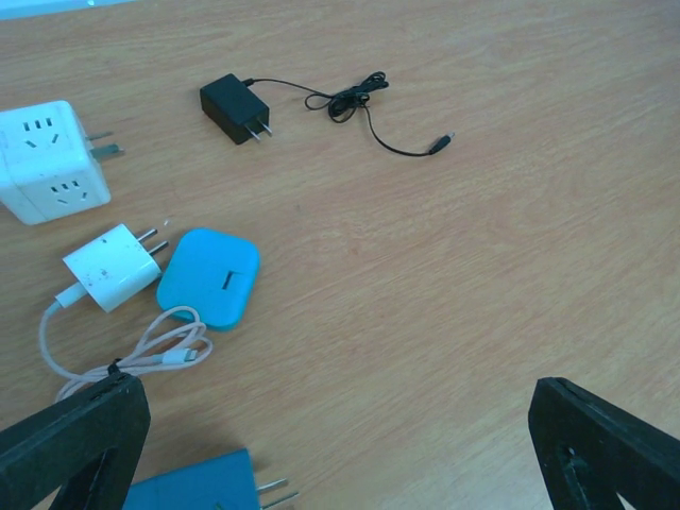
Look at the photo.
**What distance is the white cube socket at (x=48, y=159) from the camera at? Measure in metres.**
Maybe 0.253 m.

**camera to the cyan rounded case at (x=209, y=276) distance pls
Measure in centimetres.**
Looks like 28.0 cm.

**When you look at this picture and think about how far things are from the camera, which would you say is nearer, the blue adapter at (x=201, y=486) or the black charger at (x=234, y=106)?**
The blue adapter is the nearer one.

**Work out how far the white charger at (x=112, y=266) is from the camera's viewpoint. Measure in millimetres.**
262 mm.

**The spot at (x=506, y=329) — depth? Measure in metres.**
I'd estimate 0.319 m.

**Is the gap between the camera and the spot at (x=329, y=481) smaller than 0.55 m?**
Yes.

